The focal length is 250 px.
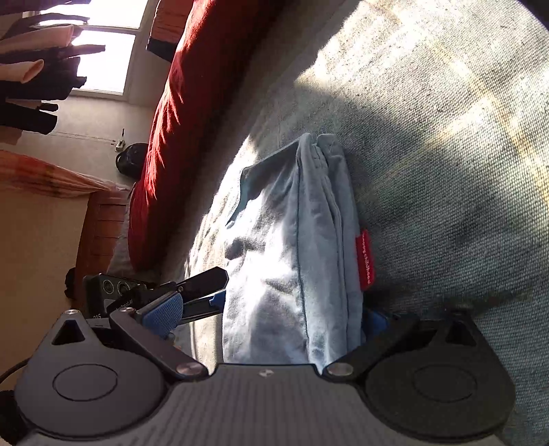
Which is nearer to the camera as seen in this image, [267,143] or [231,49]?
[267,143]

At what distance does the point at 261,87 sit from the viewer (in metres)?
0.303

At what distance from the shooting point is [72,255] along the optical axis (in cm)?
135.1

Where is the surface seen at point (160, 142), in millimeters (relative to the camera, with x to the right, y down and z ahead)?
(-264, -235, 575)

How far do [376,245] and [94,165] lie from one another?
2202 mm

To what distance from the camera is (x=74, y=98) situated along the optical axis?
1783mm

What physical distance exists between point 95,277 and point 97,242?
1.495 m

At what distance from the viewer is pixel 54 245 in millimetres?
1307

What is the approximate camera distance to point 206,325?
38.1 centimetres

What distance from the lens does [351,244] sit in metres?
0.126

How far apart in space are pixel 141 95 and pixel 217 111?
7.377ft

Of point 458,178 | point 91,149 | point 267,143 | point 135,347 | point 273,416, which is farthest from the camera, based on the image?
point 91,149

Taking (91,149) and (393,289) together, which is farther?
(91,149)

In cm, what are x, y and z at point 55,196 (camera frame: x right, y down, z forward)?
(-153.0, -29.3, 139.1)

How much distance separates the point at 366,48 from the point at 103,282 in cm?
34.0

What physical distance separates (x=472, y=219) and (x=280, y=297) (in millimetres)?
127

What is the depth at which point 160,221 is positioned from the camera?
0.809 meters

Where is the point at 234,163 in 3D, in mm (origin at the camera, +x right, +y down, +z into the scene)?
(-45, -103, 356)

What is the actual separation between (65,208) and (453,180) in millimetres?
2036

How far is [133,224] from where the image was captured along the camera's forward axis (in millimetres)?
1115

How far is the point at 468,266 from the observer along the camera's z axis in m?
0.081

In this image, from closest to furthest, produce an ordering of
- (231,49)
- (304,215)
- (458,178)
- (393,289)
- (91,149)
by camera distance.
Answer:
(458,178), (393,289), (304,215), (231,49), (91,149)

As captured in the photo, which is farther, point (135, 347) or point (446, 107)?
point (446, 107)
